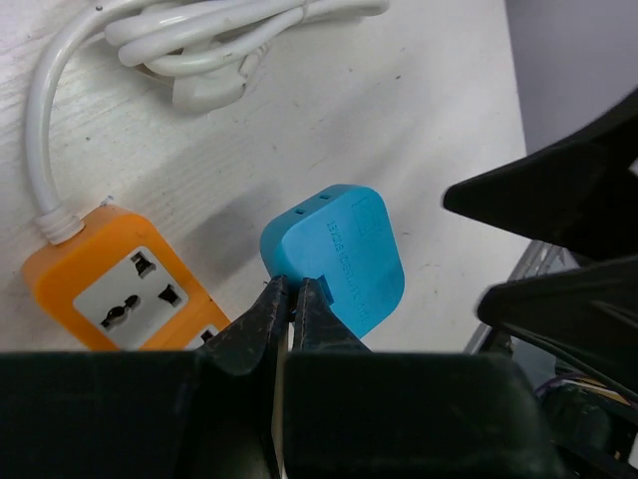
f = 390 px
Depth to the spot at (219,243), please. Report lengths in millimeters. Roughly is fine. 215 mm
How far would I have to move to get from the spot at (614,87) to the spot at (235,50) in a straight line? Report lengths in millimeters. Roughly is fine. 445 mm
Between the spot at (614,87) and the spot at (403,285), which is at greater depth? The spot at (614,87)
What distance separates the spot at (611,69) from the camera? Report lengths in millimeters. Roughly is fine. 406 mm
